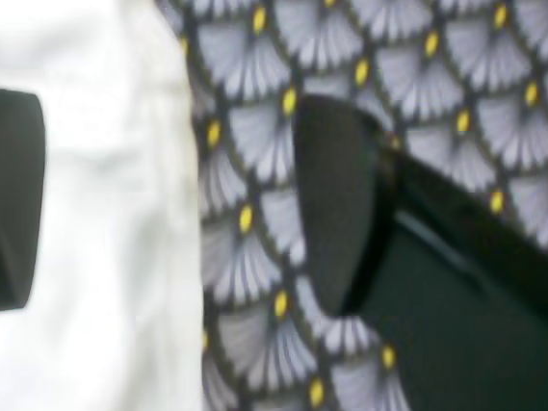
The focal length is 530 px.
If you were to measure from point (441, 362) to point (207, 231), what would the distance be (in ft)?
0.310

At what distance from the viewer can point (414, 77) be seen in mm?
186

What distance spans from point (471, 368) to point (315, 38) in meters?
0.126

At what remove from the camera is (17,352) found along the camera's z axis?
0.466ft

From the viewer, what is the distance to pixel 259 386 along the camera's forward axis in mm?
167

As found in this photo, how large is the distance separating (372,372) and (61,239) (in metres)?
0.105

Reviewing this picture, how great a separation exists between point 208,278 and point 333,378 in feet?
0.164

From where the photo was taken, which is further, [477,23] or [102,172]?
[477,23]

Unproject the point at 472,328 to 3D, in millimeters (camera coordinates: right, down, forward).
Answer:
(24, 15, 73)

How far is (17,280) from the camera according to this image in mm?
83

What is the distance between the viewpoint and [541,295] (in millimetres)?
67

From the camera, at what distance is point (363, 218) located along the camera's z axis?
8.5 cm

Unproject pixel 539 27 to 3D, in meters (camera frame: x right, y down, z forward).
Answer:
(0.090, -0.063, 0.201)

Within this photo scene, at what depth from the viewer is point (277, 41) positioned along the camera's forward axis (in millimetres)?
172

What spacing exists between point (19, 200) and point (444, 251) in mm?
66

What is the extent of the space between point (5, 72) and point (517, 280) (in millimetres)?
138

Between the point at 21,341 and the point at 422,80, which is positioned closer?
the point at 21,341

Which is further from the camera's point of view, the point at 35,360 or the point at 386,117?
the point at 386,117

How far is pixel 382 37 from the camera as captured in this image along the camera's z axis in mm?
183

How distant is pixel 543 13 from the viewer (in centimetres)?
20.2

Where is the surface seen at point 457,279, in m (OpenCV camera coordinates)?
(0.023, 0.009, 0.074)
